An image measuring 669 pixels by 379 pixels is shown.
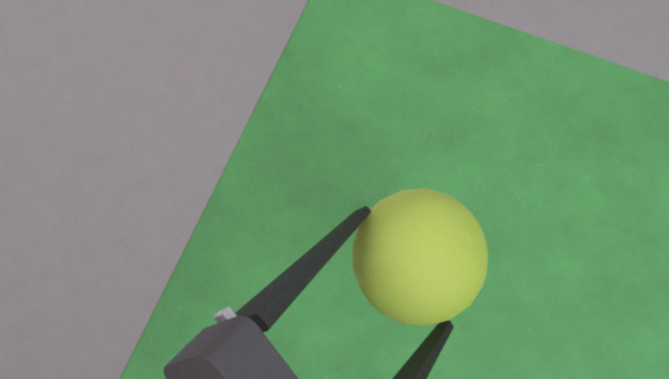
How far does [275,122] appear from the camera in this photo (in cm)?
65.7

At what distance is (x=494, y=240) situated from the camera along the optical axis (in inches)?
24.47

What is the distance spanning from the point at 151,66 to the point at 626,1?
0.969m

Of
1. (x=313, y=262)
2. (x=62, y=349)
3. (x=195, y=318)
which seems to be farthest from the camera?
(x=62, y=349)

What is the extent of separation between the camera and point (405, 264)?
44.8 centimetres

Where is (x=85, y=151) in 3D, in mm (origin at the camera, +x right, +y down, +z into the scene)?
(-471, -72, 1567)

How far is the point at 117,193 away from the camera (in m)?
1.535

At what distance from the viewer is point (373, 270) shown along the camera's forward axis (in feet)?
1.506

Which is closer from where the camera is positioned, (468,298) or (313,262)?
(313,262)

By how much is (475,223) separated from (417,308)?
0.061 meters

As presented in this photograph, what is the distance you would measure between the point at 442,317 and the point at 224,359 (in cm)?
14.9

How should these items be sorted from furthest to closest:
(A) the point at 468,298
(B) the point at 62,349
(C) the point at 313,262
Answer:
(B) the point at 62,349 > (A) the point at 468,298 > (C) the point at 313,262

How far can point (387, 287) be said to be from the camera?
1.494ft

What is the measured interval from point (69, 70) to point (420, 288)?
1.341 meters

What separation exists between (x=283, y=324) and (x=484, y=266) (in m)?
0.184

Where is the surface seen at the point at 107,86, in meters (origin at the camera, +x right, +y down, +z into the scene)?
(-0.443, -0.201, 1.617)

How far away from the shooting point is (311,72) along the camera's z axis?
2.210 ft

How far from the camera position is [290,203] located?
63.2 cm

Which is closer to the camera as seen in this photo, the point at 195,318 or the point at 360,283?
the point at 360,283

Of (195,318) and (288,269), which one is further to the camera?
(195,318)

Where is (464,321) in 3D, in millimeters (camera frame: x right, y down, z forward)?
(94, 96, 599)

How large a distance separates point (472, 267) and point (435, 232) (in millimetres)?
30

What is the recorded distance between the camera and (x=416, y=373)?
0.450 m
